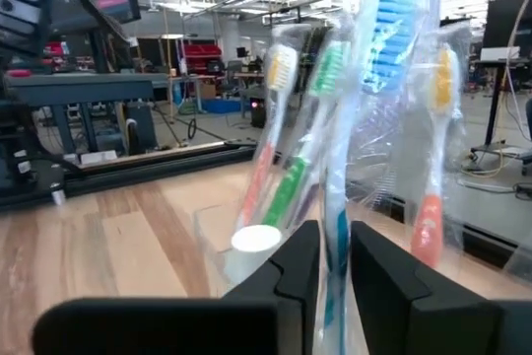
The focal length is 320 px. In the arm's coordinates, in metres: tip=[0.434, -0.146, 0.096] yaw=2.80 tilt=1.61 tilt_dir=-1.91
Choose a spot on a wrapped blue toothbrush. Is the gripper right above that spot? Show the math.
Wrapped blue toothbrush: pixel (335, 213)
Spot straight below the gripper: (334, 232)
Offset right in the image: about 0.000 m
Offset up in the image: about -0.009 m (as if seen from straight overhead; perspective puts the point's pixel above the landing spot)
Image right, in the arm's axes = (cos(yaw), sin(yaw)) = (cos(2.80), sin(2.80)) = (-0.942, 0.335)
Image up, in the arm's axes = (-sin(yaw), cos(yaw)) = (-0.335, -0.942)
Move = offset right * image right + offset up * image up = 0.000 * (-0.942, 0.335) + (-0.009) * (-0.335, -0.942) = (0.003, 0.008) m
Target = tip + move = (0.434, -0.146) + (0.003, 0.008) = (0.437, -0.138) m
Distance to move = sqrt(0.003^2 + 0.008^2) = 0.009 m
Lined up (within 0.02 m)? 0.009 < 0.02, so yes
